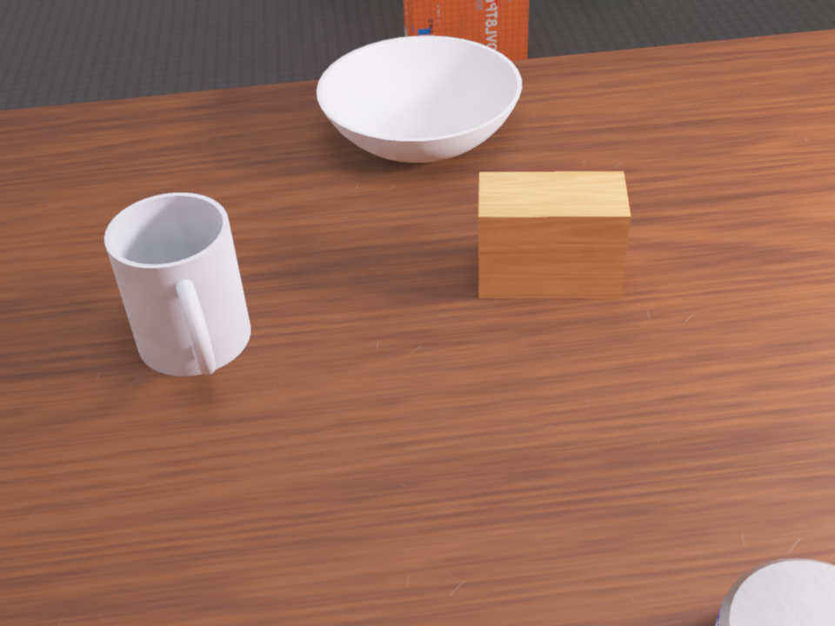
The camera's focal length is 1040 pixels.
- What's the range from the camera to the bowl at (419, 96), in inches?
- 34.1 inches.
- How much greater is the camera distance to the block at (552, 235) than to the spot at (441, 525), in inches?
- 3.7 inches.
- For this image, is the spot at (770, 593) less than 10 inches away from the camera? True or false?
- False.
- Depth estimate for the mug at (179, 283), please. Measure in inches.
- 23.4 inches.
